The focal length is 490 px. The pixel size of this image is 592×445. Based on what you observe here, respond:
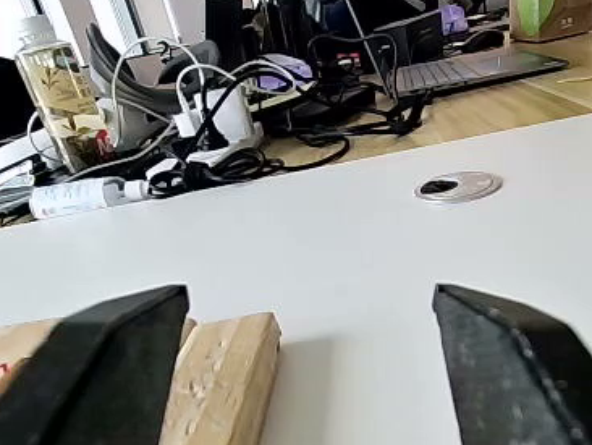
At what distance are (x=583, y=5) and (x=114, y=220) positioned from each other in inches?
39.61

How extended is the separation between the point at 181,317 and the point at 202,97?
1.759 feet

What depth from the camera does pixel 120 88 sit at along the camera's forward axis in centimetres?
66.3

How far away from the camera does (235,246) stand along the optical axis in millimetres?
344

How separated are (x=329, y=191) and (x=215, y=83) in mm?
281

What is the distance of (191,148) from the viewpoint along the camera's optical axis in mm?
585

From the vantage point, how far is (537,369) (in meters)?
0.061

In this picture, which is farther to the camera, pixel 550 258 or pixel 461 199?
pixel 461 199

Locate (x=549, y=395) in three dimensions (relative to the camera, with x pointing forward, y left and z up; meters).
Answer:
(0.058, -0.031, -0.021)

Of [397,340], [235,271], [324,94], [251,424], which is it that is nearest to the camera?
[251,424]

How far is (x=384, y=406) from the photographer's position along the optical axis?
0.170m

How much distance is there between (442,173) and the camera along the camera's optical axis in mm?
387

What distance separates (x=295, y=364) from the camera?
0.671ft

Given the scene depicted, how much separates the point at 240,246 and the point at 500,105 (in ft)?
1.320

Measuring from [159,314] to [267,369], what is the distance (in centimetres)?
11.2

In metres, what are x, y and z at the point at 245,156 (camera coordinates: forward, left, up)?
(0.524, 0.053, 0.069)

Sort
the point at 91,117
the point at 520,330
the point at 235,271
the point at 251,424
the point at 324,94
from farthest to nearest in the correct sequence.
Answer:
the point at 324,94 → the point at 91,117 → the point at 235,271 → the point at 251,424 → the point at 520,330

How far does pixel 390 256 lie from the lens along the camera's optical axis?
277mm

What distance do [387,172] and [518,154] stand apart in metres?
0.103

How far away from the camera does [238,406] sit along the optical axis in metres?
0.157

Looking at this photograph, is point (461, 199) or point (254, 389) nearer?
point (254, 389)

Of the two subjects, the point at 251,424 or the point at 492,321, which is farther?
the point at 251,424

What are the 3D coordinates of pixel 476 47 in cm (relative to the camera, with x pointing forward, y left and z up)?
(122.5, -43.9, 42.1)
